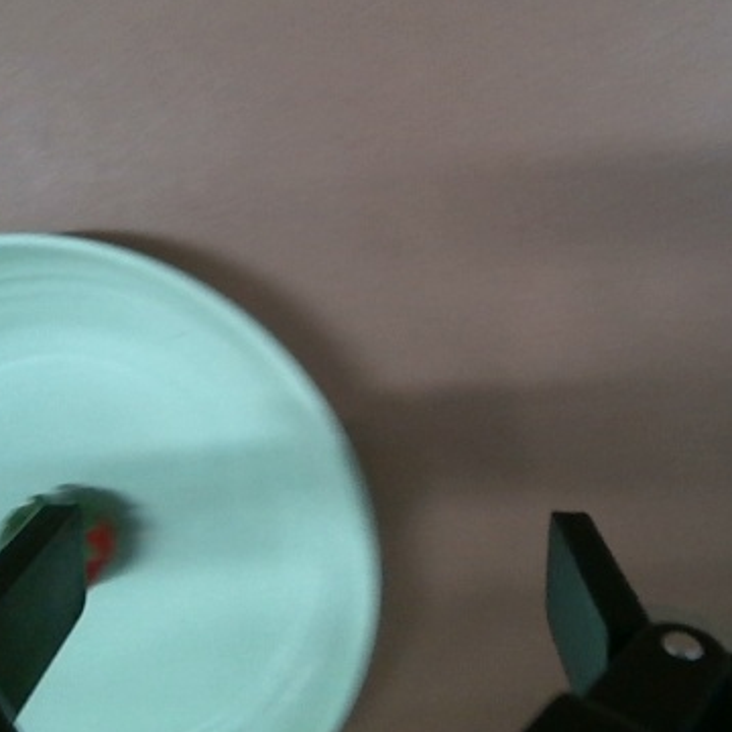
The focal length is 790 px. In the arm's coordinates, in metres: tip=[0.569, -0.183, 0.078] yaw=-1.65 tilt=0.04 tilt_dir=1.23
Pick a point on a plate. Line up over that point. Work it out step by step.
Plate: pixel (198, 432)
Where the gripper would land: (337, 462)
Gap right in the picture ≈ -0.044 m
Gap up in the picture ≈ 0.003 m
Picture right, in the arm's axes = (cos(yaw), sin(yaw)) = (cos(-1.65), sin(-1.65)) = (-0.079, -0.997)
Picture up, in the arm's axes = (-sin(yaw), cos(yaw)) = (0.997, -0.079)
Move = gap right * picture right + gap up * picture up = -0.044 * (-0.079, -0.997) + 0.003 * (0.997, -0.079) = (0.006, 0.044) m
New position = tip + move = (0.569, -0.183) + (0.006, 0.044) = (0.575, -0.139) m
Length of the move = sqrt(0.006^2 + 0.044^2) = 0.044 m
Already lined up (within 0.02 m)? 0.044 >= 0.02, so no
